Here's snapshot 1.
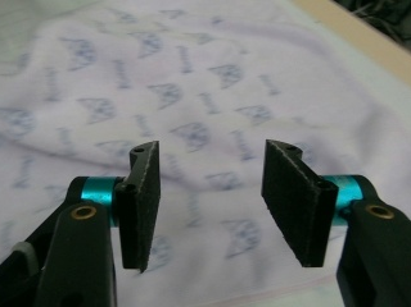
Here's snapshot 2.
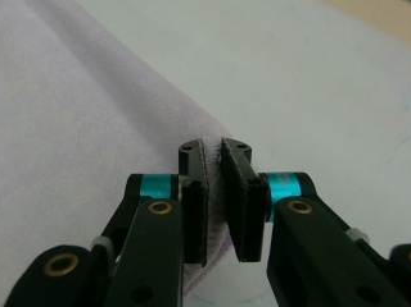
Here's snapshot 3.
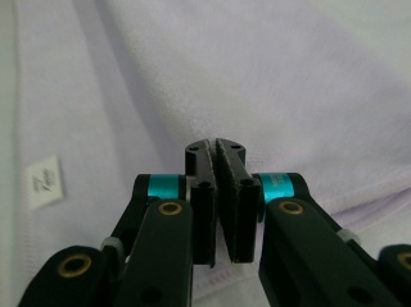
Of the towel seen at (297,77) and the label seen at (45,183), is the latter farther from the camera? no
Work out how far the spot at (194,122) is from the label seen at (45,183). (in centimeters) 9.4
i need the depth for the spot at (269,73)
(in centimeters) 19.3
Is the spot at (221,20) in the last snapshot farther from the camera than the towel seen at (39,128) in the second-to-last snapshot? yes
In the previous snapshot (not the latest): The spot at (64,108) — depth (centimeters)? 16.8
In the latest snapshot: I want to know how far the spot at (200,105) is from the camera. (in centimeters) 17.4
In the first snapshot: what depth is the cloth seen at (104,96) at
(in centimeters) 23.6
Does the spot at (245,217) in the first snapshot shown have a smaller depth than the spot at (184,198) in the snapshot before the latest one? no
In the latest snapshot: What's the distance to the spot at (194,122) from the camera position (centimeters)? 16.5
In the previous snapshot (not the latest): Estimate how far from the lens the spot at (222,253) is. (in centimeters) 11.6
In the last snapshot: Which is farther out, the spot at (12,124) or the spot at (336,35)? spot at (336,35)
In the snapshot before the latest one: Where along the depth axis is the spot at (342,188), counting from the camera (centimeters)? 14.7
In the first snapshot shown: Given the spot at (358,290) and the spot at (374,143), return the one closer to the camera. spot at (358,290)
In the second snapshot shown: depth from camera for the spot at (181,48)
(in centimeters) 19.2
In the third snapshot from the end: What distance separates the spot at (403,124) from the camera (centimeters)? 25.1
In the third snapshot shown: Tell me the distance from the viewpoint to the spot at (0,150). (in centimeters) 16.7
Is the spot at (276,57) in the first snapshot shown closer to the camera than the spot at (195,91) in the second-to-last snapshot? no
